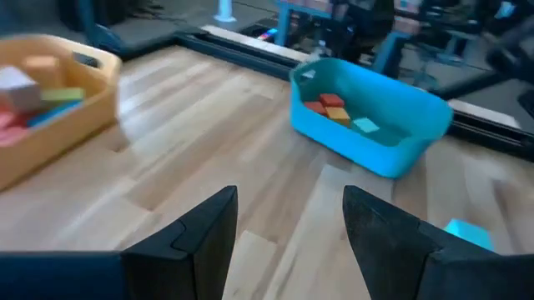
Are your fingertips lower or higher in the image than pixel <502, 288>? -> In the image, the fingertips appear higher than pixel <502, 288>.
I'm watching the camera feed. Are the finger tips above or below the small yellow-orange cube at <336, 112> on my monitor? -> The finger tips appear below the small yellow-orange cube at <336, 112> in the 2D image.
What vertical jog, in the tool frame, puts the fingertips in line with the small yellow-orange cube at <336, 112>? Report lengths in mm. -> The gripper's vertical error to the small yellow-orange cube at <336, 112>, expressed in its own frame, is 28mm down.
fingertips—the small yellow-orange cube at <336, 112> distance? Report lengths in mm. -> Right now, the small yellow-orange cube at <336, 112> is 323mm from the gripper tips.
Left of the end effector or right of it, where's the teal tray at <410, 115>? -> Relative to my fingers, the teal tray at <410, 115> is on my right.
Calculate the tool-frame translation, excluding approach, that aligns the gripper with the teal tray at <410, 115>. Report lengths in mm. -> Aligning the claw with the teal tray at <410, 115> in the gripper frame takes 208mm right and 33mm down.
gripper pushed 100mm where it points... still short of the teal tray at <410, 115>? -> yes
